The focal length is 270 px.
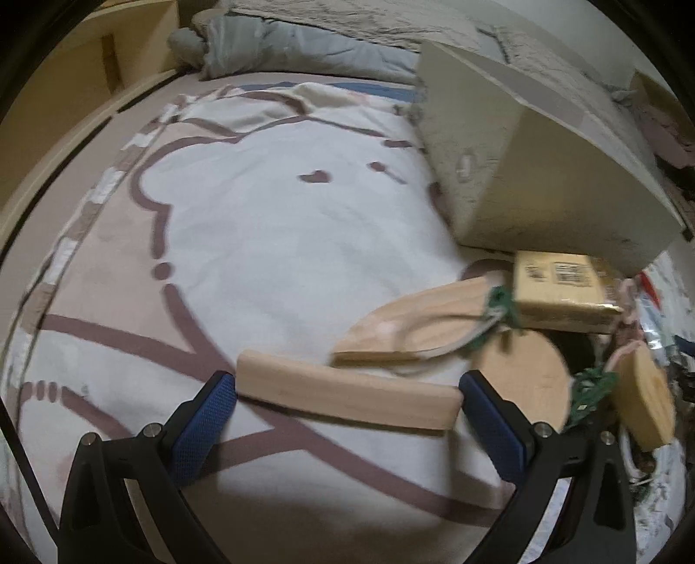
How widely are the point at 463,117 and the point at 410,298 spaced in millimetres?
144

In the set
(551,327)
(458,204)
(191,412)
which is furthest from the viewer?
(458,204)

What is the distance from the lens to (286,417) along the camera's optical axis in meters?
0.105

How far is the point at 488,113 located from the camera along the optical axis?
4.51 inches

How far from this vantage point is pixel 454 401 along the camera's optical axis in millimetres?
101

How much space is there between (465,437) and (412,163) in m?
0.228

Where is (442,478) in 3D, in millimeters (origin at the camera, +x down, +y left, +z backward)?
(83, -45, -95)

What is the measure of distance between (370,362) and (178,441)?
0.090 metres

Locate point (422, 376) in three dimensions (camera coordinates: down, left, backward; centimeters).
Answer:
(3.9, -3.8, -12.3)

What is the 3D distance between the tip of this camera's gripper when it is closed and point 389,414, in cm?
3.6

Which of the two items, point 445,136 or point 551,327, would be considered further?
point 445,136

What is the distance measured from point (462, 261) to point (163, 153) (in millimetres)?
272

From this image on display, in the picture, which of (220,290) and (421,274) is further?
(421,274)

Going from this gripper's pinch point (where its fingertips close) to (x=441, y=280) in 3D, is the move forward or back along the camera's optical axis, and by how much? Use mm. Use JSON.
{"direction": "forward", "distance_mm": 26}

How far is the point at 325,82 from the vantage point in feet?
1.303

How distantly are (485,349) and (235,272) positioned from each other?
0.138 meters

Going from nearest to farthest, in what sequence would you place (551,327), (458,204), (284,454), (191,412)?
(191,412)
(284,454)
(551,327)
(458,204)

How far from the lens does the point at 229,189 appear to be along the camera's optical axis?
173 mm

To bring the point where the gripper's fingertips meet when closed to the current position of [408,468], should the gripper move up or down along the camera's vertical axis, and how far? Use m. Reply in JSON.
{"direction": "down", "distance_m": 0.041}

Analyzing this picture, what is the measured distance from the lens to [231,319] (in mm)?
125

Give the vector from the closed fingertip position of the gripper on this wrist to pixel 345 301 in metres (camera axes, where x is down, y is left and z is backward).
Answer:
(-0.032, 0.000, -0.010)

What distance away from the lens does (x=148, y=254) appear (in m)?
0.131

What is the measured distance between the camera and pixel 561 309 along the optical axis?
0.114 meters

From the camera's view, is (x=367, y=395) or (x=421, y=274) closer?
(x=367, y=395)

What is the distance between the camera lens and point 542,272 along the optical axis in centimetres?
13.2

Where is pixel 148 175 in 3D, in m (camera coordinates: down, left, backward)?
(-0.101, 0.163, -0.160)
